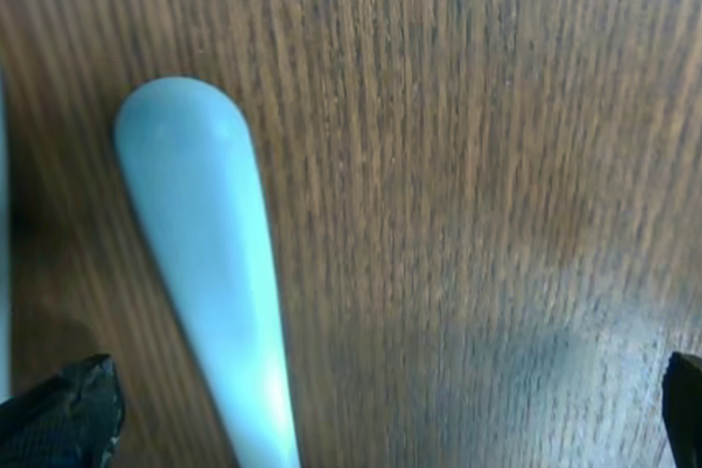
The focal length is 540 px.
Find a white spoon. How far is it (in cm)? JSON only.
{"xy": [180, 134], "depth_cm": 8.5}
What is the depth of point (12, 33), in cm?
8.5
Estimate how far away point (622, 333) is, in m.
0.117
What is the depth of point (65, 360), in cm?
11.3
